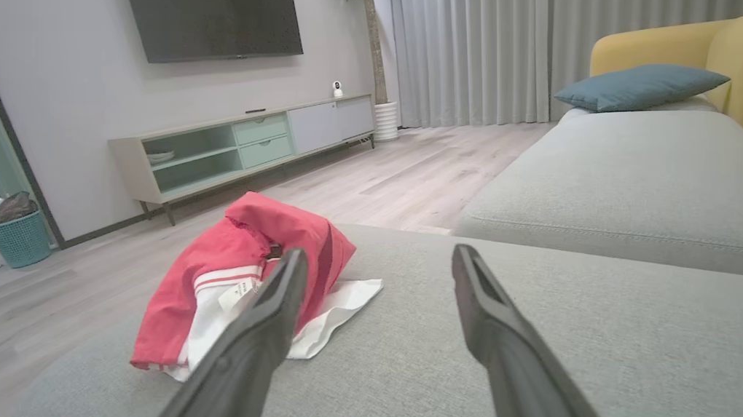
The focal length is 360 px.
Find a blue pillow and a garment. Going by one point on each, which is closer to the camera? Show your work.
Blue pillow: pixel (641, 88), depth ≈ 133.0 cm
Garment: pixel (223, 264), depth ≈ 33.7 cm
Compare the depths: 33.7 < 133.0
Closer: garment
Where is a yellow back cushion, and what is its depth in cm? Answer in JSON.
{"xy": [738, 44], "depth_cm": 127.4}
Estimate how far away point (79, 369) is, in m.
0.366
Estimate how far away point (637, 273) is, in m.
0.351
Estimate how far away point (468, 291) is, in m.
0.089
